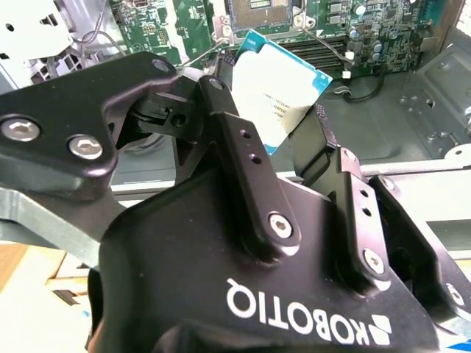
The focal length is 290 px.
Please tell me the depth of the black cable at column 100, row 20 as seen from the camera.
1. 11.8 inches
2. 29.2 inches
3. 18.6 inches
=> 1
